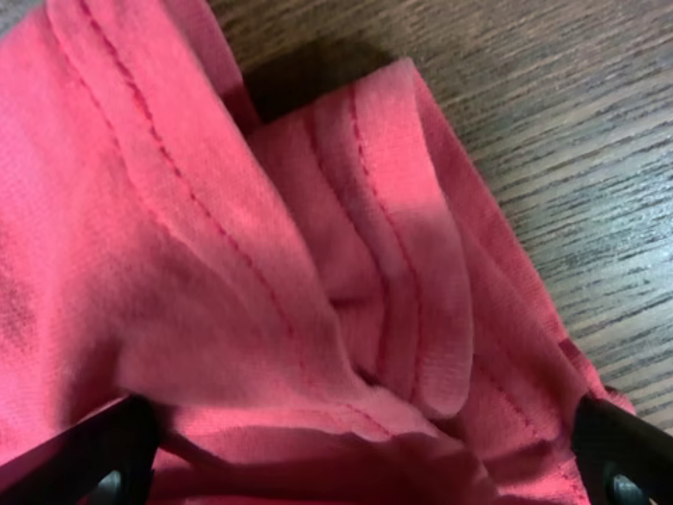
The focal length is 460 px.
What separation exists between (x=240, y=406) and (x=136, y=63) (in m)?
0.061

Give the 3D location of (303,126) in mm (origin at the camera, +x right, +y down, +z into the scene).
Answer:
(-5, -20, 72)

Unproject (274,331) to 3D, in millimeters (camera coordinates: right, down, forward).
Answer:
(-11, 14, 81)

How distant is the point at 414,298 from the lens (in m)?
0.080

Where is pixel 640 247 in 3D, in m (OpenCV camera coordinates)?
(0.057, -0.001, 0.080)

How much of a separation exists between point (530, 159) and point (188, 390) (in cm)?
7.6

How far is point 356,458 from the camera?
0.312ft

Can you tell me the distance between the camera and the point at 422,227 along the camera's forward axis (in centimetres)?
7.5

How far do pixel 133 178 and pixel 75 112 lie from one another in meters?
0.013

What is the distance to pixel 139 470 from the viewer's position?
0.091 m

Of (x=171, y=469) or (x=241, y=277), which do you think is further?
(x=171, y=469)

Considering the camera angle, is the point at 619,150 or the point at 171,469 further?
the point at 171,469

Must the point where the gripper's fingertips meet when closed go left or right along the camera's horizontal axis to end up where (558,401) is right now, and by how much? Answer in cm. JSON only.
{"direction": "right", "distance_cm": 3.7}

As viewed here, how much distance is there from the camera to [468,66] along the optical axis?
71mm

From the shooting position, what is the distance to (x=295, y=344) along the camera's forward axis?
0.081m

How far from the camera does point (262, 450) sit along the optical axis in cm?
9.6

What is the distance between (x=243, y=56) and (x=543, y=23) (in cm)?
4.7

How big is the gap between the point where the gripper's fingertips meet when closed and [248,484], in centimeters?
3.1

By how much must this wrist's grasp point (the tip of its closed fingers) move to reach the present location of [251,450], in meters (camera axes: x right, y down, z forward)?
(-0.025, 0.007, 0.002)

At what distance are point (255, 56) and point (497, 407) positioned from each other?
7.8 centimetres

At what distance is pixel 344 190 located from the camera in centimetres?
7.4

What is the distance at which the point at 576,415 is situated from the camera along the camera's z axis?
0.090m

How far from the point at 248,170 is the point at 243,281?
0.75 inches
